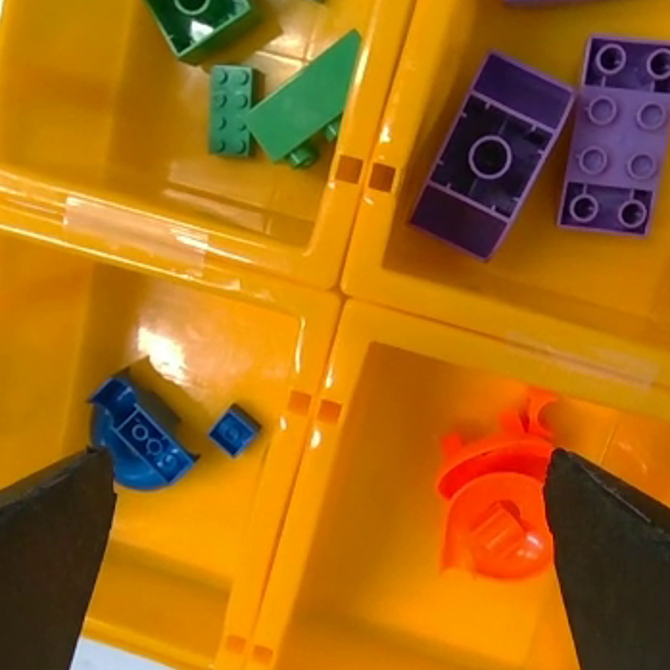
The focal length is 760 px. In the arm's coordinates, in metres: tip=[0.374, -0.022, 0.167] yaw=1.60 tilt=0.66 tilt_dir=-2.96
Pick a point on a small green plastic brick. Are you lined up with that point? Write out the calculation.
Small green plastic brick: at (198, 2)
Spot straight below the gripper: (369, 379)
Error right in the picture ≈ -0.066 m
Error up in the picture ≈ 0.121 m
Picture right, in the arm's axes = (cos(yaw), sin(yaw)) = (cos(1.60), sin(1.60)) = (-0.029, 1.000)
Picture up, in the arm's axes = (-sin(yaw), cos(yaw)) = (-1.000, -0.029)
Move = error right × picture right + error up × picture up = -0.066 × (-0.029, 1.000) + 0.121 × (-1.000, -0.029) = (-0.119, -0.070) m
New position = tip + move = (0.374, -0.022) + (-0.119, -0.070) = (0.255, -0.092) m
Distance to move = √((-0.119)² + (-0.070)²) = 0.138 m
Lined up (within 0.02 m)? 0.138 ≥ 0.02, so no
